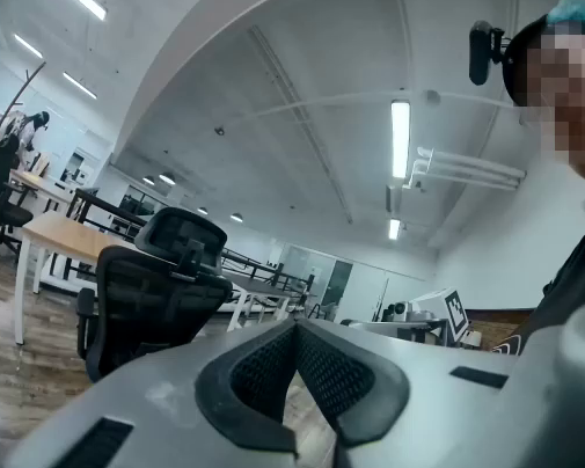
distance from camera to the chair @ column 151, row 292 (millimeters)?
~496 millimeters
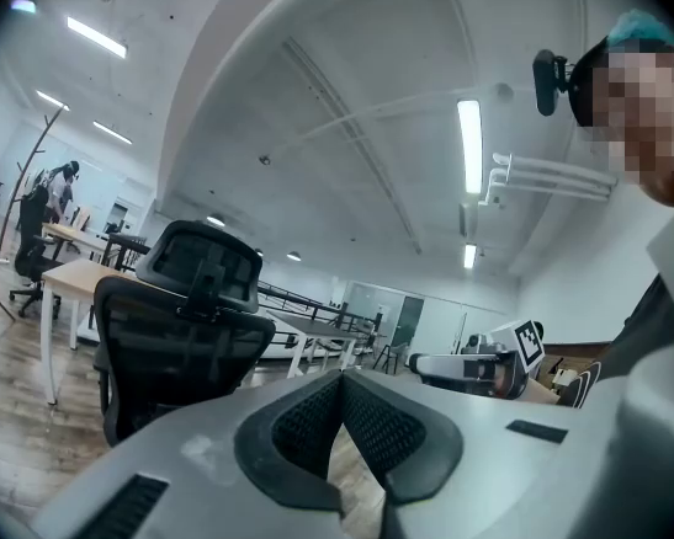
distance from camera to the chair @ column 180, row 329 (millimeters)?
~385 millimeters
